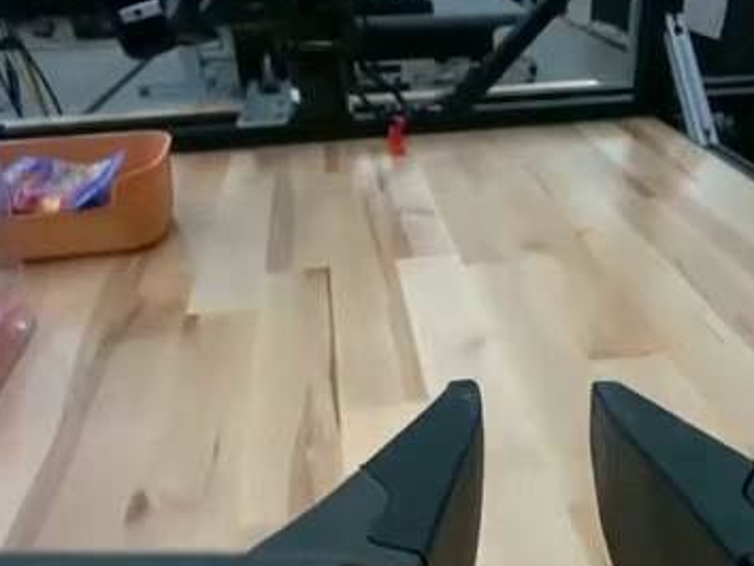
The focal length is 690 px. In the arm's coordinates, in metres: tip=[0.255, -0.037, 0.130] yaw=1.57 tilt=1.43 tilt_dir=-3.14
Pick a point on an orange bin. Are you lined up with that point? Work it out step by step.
Orange bin: pixel (124, 226)
Spot straight below the gripper: below the image
Gap right in the image ≈ -0.254 m
Gap up in the image ≈ 0.348 m
Image right, in the arm's axes = (cos(yaw), sin(yaw)) = (cos(1.57), sin(1.57)) = (0.001, 1.000)
Image up, in the arm's axes = (-sin(yaw), cos(yaw)) = (-1.000, 0.001)
Move = gap right × image right + gap up × image up = -0.254 × (0.001, 1.000) + 0.348 × (-1.000, 0.001) = (-0.348, -0.254) m
New position = tip + move = (0.255, -0.037) + (-0.348, -0.254) = (-0.093, -0.291) m
Distance to move = √((-0.348)² + (-0.254)²) = 0.431 m
Lined up (within 0.02 m)? 0.431 ≥ 0.02, so no
